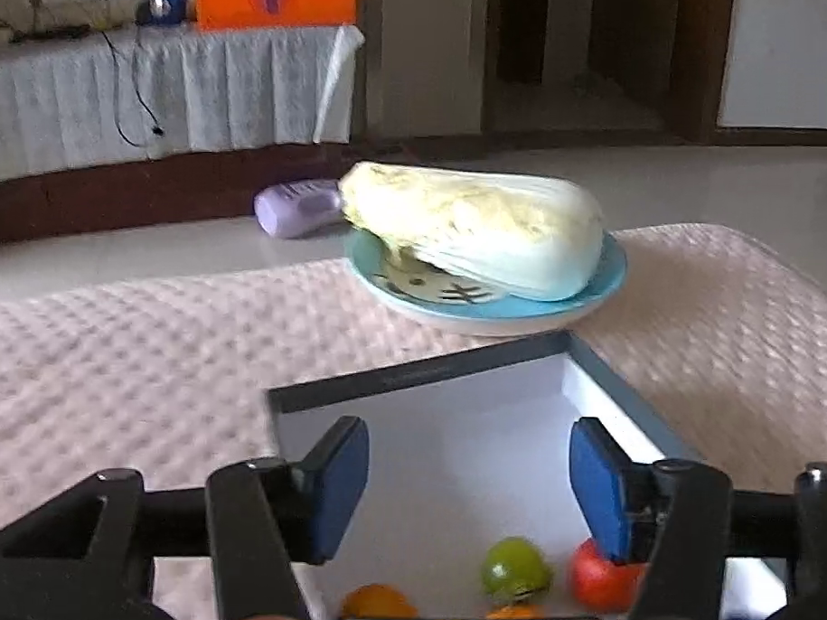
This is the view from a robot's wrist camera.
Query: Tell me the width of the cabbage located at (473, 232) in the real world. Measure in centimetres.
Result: The estimated width of the cabbage located at (473, 232) is 7.5 cm.
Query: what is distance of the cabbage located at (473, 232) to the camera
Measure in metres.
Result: The distance from the camera to the cabbage located at (473, 232) is 0.454 m.
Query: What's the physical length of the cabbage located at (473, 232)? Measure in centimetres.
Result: Lengthwise, the cabbage located at (473, 232) comes in at around 19.4 cm.
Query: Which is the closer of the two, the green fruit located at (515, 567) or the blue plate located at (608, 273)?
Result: For the green fruit located at (515, 567) versus the blue plate located at (608, 273), closer to the camera is the green fruit.
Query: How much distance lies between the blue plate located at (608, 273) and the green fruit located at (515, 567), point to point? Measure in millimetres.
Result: Going straight from the blue plate located at (608, 273) to the green fruit located at (515, 567) covers 266 mm.
